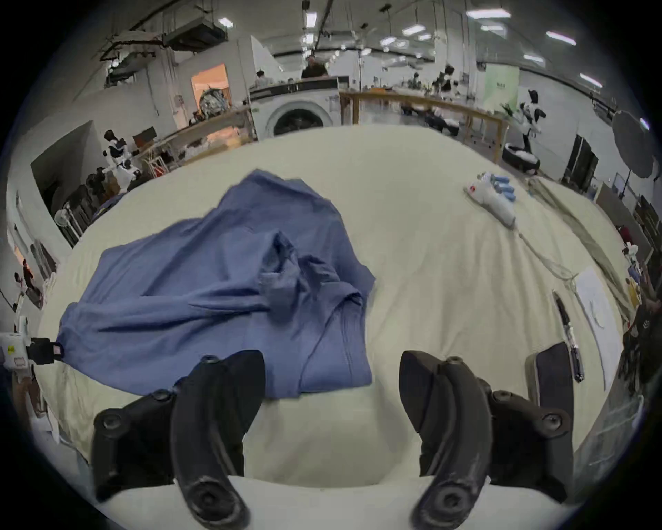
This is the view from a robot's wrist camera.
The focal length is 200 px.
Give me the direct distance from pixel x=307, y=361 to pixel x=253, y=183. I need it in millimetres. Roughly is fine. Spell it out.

Two hundred sixty-seven millimetres

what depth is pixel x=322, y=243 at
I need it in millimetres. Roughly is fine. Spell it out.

Two hundred thirty-five millimetres

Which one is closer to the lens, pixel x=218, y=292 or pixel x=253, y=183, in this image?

Pixel x=218, y=292

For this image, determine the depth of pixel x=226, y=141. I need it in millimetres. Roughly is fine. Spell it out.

One thousand four hundred ninety-four millimetres

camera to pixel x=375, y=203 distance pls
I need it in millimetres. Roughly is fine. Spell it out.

Three hundred four millimetres

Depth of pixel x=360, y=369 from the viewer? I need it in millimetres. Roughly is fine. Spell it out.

One hundred forty-seven millimetres

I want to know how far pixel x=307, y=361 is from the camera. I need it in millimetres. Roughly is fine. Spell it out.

One hundred fifty-three millimetres

